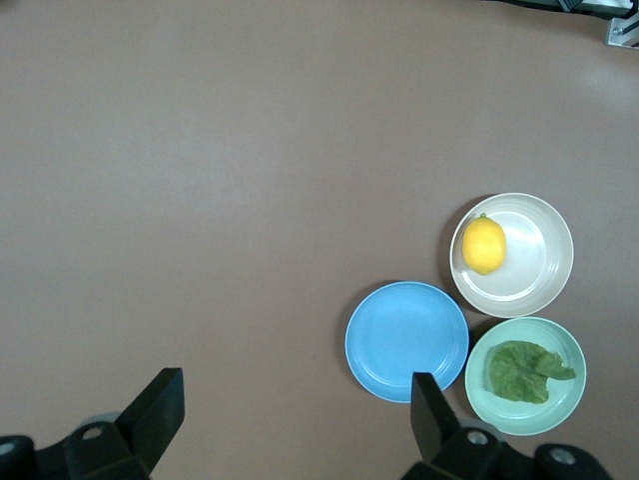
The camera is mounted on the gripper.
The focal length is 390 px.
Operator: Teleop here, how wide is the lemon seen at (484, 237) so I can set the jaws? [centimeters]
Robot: 6.2 centimeters
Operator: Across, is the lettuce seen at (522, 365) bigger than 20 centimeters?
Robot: no
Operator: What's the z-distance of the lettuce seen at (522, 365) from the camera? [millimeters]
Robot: 624 millimeters
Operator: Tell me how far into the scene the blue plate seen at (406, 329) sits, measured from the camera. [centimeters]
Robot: 62.9 centimeters
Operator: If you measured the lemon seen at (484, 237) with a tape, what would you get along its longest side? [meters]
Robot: 0.094 meters
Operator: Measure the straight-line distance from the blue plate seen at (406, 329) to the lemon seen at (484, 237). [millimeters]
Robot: 189 millimeters
